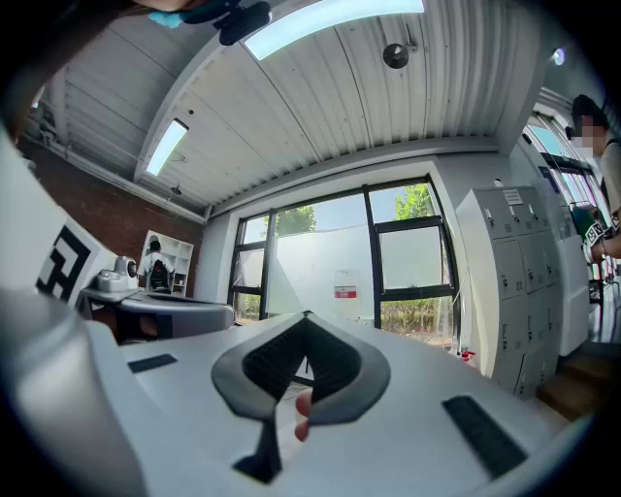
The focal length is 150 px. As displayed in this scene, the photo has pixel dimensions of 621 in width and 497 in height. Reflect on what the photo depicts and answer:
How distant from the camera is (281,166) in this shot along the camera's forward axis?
2051 mm

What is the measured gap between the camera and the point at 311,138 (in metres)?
1.591

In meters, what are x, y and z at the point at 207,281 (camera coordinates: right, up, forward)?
(-2.120, -0.789, 2.627)

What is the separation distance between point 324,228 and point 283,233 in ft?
2.432

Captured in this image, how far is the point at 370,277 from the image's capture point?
168.0cm

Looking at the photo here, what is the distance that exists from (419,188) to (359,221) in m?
0.993

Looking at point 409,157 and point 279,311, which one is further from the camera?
point 279,311

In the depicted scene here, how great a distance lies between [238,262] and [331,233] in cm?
198.9

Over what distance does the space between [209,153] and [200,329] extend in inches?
99.04

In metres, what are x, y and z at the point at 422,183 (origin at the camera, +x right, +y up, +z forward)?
(1.586, 0.843, 1.663)

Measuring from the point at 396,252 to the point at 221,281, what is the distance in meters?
2.959

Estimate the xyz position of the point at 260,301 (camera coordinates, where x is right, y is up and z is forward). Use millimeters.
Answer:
(-796, -937, 2229)

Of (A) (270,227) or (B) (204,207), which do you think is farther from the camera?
(B) (204,207)

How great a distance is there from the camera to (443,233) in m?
1.372

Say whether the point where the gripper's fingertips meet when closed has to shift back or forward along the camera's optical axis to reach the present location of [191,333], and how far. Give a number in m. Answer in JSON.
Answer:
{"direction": "back", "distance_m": 0.018}

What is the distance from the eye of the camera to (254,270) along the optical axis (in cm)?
257.2

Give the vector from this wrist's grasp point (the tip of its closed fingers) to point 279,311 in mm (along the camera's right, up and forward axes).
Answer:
(-443, -974, 1992)

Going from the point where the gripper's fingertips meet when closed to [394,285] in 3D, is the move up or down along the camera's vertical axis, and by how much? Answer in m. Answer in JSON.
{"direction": "down", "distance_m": 0.430}

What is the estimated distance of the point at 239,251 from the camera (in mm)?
2857

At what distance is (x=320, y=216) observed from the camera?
88.86 inches

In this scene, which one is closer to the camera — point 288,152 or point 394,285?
point 394,285

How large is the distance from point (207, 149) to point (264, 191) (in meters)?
1.098

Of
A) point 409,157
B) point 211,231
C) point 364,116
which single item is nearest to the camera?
point 364,116

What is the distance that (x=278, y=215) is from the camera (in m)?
2.654

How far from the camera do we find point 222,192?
8.551 ft

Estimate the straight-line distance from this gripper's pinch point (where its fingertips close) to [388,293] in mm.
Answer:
1732

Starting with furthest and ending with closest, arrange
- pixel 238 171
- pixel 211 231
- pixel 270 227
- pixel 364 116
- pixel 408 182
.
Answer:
pixel 211 231 > pixel 270 227 > pixel 238 171 > pixel 408 182 > pixel 364 116
